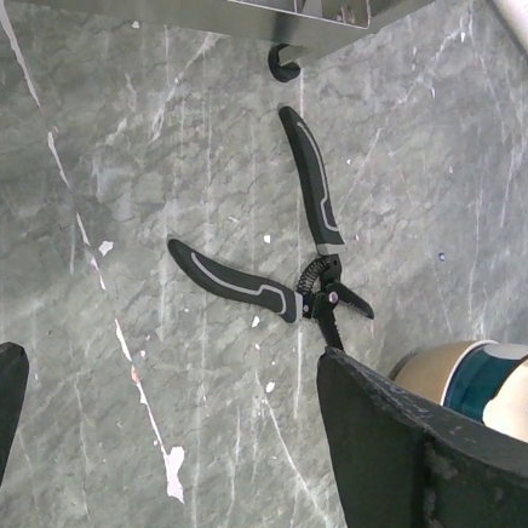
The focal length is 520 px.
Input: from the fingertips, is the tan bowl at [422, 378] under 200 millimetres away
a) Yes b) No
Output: b) No
